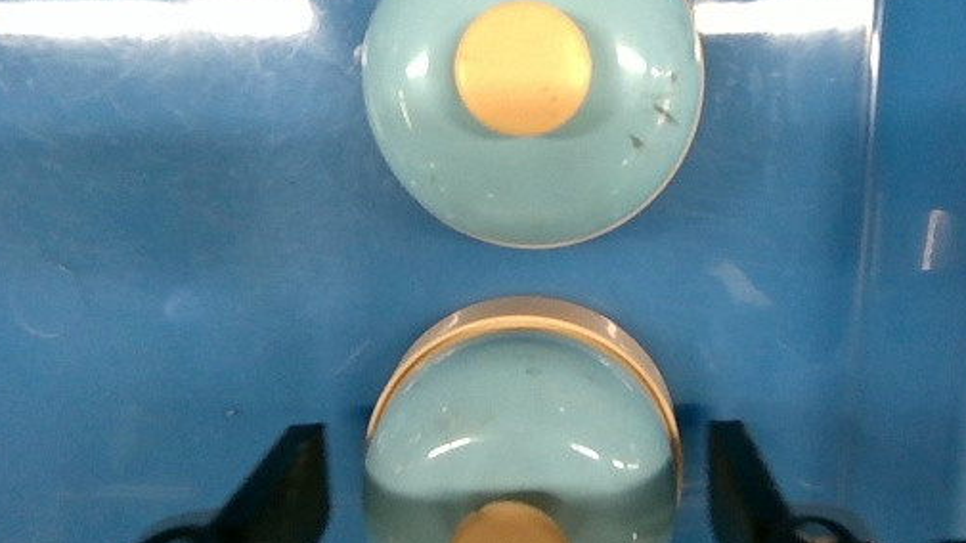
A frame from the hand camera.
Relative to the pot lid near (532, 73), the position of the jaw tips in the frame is lower.
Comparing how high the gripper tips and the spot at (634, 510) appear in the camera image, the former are higher.
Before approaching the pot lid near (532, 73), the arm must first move 0.6 cm to the right and 8.0 cm up.
